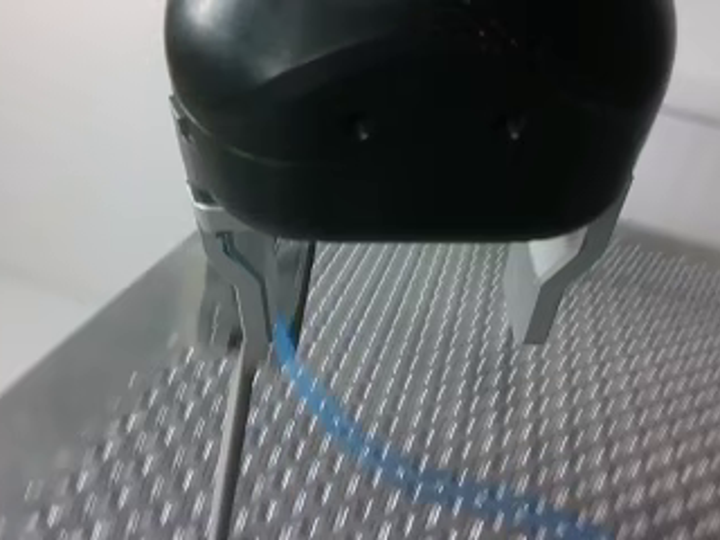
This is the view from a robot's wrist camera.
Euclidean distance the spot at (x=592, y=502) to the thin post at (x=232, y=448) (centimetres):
20
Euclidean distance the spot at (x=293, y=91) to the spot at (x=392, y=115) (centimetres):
1
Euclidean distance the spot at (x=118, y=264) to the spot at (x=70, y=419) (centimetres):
120
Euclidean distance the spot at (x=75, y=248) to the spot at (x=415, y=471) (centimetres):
130
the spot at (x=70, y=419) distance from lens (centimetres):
32
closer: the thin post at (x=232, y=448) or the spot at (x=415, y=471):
thin post at (x=232, y=448)
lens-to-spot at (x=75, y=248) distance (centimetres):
146
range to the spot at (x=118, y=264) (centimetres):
146
